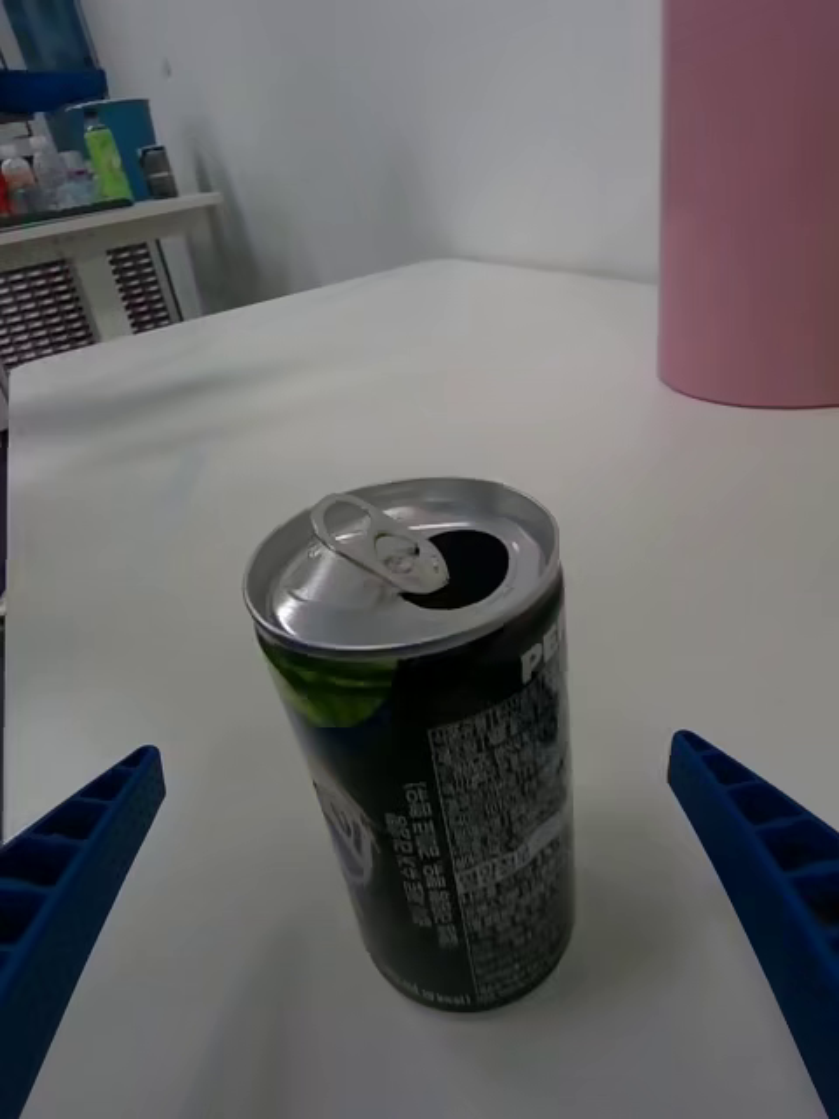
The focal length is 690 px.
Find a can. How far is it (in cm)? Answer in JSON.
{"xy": [429, 770], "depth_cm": 10.3}
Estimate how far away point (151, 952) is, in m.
0.170
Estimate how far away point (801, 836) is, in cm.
10.8
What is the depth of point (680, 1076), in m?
0.133
